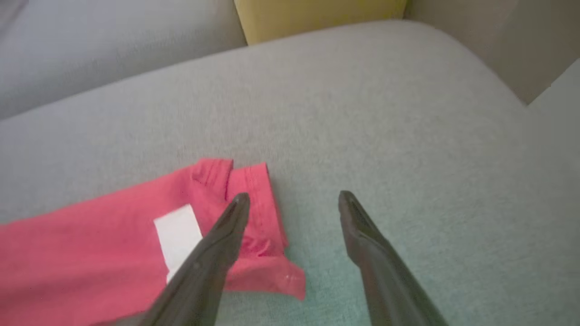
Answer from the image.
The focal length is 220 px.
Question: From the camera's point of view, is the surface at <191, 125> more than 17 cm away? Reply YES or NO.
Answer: YES

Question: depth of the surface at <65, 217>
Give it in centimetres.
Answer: ~16.4 cm

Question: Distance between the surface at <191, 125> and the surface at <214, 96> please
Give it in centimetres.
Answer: ~4.7 cm

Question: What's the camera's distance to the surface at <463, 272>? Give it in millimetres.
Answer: ~153 mm

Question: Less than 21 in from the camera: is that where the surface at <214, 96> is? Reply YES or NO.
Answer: YES

